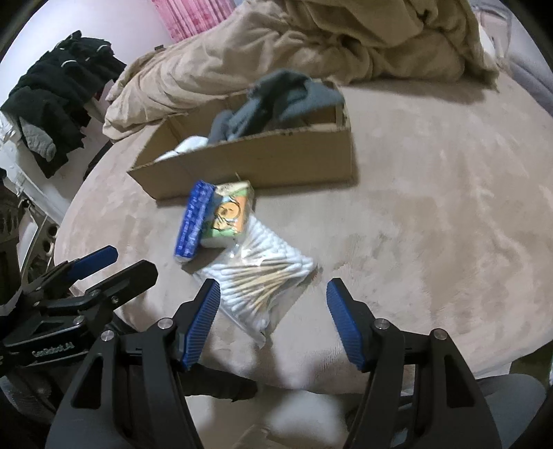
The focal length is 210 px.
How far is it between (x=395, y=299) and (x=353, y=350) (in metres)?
0.085

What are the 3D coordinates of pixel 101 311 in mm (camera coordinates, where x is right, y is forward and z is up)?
(-90, 78, -44)

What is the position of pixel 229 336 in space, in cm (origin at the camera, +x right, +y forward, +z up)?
(-3.8, 16.5, -9.5)

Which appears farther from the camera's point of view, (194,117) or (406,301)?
(194,117)

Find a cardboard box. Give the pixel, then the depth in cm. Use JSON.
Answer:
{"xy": [276, 159], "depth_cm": 18.4}

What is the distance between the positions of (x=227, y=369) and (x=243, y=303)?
3.05 inches

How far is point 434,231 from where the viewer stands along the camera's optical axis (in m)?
0.143

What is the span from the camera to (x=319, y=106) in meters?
0.153

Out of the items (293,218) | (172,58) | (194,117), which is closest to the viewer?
(293,218)

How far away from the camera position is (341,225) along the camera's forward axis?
0.177m

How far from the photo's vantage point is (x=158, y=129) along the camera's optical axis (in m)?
0.259

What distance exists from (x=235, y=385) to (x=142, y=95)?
0.844 metres

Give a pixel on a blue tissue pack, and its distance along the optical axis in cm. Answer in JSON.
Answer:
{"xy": [195, 217], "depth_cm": 17.3}

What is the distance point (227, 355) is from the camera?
15.9 cm

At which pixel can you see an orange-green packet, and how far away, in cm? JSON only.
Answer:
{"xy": [229, 214], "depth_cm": 18.9}

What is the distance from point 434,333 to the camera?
61mm

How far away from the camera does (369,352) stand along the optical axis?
6.3 centimetres

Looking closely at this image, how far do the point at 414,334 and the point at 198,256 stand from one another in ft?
0.644

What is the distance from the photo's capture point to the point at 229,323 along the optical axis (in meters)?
0.169

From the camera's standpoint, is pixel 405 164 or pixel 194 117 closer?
pixel 405 164
